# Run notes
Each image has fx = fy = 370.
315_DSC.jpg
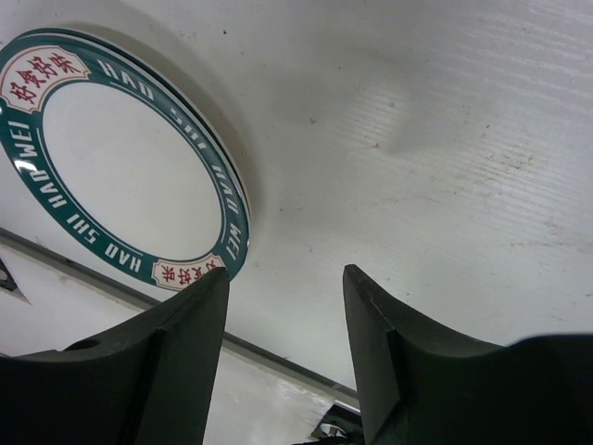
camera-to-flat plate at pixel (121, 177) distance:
9.5 in.
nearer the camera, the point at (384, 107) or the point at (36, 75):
The point at (384, 107).
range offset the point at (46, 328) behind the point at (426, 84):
15.3 in.
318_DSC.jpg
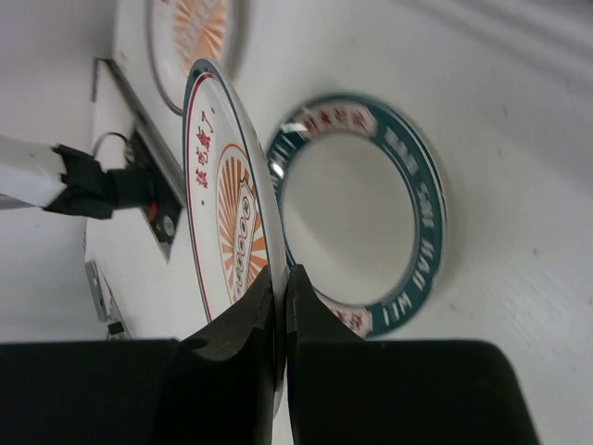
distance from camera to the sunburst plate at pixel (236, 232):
7.8 in.
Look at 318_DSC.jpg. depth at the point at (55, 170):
17.3 in.
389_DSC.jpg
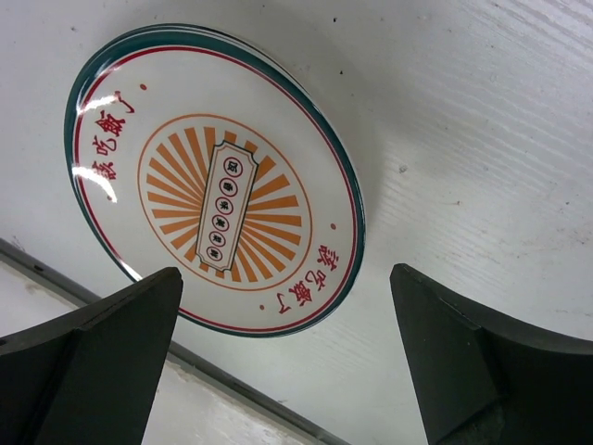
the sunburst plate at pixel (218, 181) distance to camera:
7.9 in.
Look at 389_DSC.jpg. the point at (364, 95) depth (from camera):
6.8 in.
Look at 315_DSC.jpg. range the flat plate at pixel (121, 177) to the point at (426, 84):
7.7 in.
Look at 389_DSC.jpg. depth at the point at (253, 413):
13.2 in.
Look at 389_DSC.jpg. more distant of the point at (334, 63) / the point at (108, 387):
The point at (334, 63).
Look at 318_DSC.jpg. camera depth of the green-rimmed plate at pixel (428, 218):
8.6 in.
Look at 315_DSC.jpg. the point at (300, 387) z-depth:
14.0 in.
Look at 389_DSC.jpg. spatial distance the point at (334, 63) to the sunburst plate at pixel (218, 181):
3.4 in.
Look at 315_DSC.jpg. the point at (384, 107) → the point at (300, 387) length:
11.3 in.
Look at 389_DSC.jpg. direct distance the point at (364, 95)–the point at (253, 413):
11.6 in.
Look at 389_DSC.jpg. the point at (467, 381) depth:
3.3 in.
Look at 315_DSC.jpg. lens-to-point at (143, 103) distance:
7.7 in.
